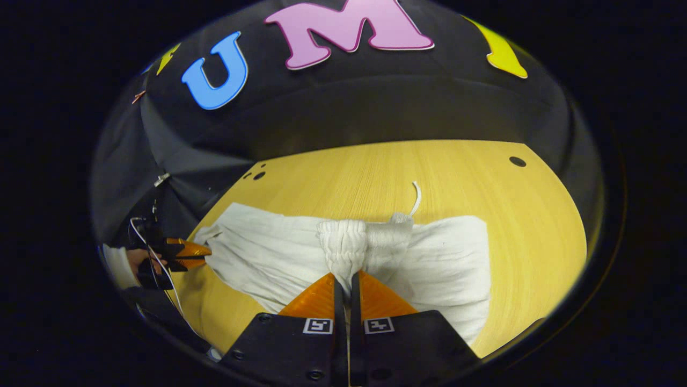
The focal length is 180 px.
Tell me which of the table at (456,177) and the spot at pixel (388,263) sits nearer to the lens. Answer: The spot at pixel (388,263)
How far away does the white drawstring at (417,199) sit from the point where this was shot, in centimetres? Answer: About 28.7 centimetres
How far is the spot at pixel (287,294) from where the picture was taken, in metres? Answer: About 0.181 metres
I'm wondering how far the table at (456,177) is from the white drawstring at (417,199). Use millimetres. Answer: About 117 millimetres
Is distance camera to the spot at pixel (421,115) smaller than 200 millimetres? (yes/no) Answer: No
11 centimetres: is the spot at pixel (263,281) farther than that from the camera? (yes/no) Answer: Yes
